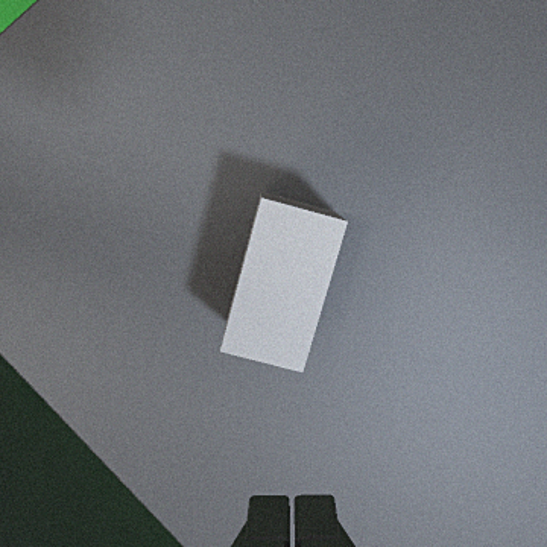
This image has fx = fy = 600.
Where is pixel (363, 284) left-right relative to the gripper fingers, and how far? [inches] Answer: Looks like 2.0 inches to the right.
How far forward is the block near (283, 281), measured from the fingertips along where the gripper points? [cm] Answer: Around 20.3 centimeters to go.
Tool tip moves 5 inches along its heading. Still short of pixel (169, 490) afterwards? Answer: Yes.
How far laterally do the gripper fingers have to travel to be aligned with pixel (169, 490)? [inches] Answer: Around 3.3 inches to the left.
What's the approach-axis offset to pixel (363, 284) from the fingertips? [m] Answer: Approximately 0.266 meters.
